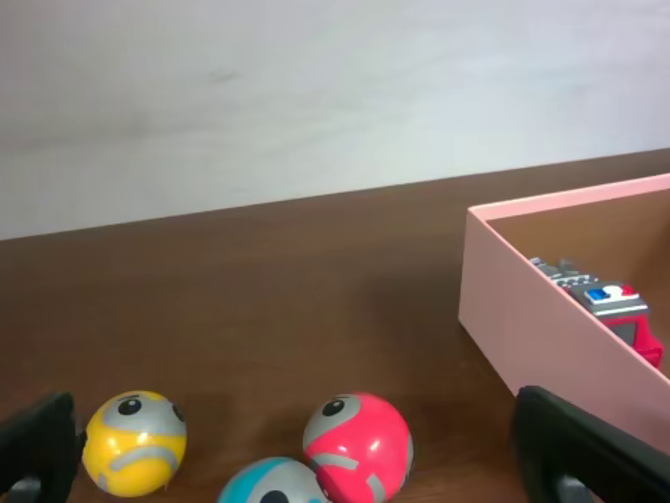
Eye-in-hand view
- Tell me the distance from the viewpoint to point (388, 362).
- The camera is 34.7 cm from point (388, 362).
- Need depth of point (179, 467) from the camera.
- Maybe 27.7 cm.
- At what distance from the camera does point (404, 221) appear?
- 54.7 cm, roughly.
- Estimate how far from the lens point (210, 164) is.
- About 58.8 cm.
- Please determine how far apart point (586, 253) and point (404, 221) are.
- Just about 21.5 cm.
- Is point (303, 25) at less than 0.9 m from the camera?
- yes
